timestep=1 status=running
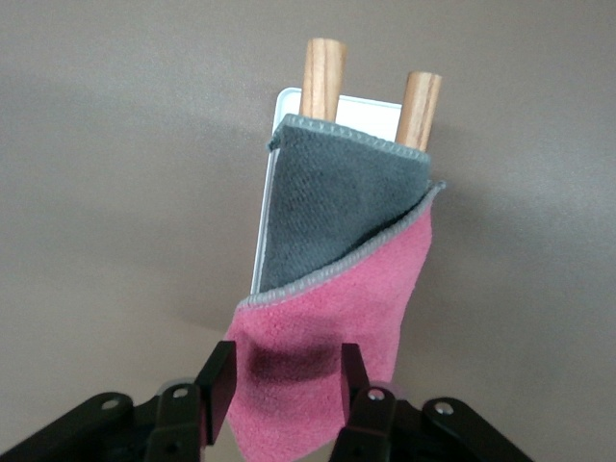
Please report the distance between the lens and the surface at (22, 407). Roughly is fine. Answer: 326 mm
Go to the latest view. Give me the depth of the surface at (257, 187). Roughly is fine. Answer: 279 mm
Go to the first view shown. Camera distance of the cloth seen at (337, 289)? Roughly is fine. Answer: 151 mm
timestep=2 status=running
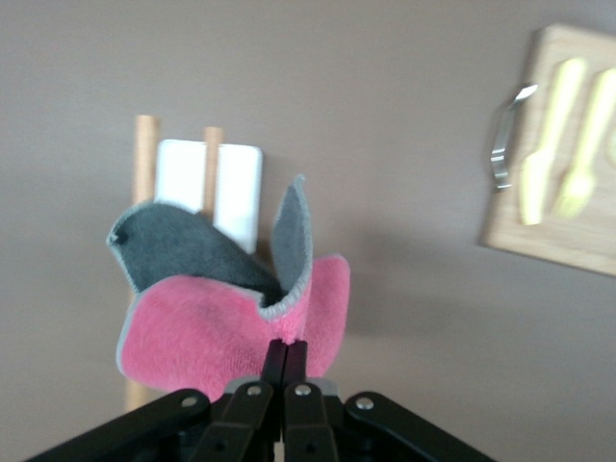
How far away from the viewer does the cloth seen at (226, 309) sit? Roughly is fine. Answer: 184 mm
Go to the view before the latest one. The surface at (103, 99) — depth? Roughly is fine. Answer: 270 mm
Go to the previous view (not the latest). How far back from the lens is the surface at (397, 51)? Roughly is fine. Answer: 255 mm
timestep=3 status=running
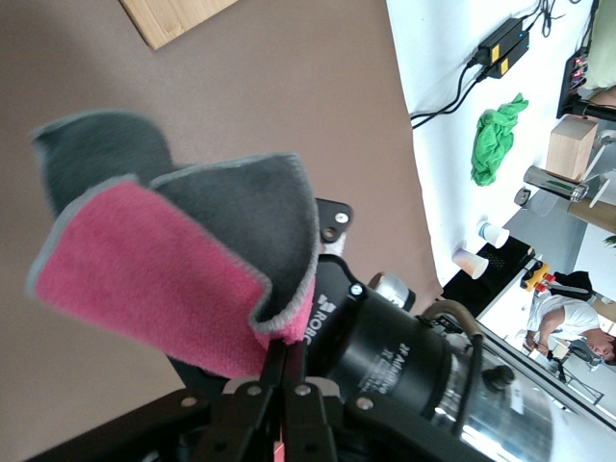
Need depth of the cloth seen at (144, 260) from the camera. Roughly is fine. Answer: 171 mm
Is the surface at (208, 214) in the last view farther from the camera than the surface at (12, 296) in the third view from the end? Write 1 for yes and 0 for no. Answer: 0
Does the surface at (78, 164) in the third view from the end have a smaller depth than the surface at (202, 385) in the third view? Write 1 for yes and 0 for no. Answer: 0
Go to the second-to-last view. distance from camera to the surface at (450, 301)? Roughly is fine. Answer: 422 mm
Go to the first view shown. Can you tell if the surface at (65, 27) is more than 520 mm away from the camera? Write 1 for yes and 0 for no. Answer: 0
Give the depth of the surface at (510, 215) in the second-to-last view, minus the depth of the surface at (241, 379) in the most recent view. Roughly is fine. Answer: 261 mm
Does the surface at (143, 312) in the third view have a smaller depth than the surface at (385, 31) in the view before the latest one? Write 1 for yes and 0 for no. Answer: 1
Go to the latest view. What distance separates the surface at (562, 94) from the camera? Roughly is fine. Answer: 1130 mm
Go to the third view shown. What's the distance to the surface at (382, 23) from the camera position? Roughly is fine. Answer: 597 mm
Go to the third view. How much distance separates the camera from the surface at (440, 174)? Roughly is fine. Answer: 922 mm
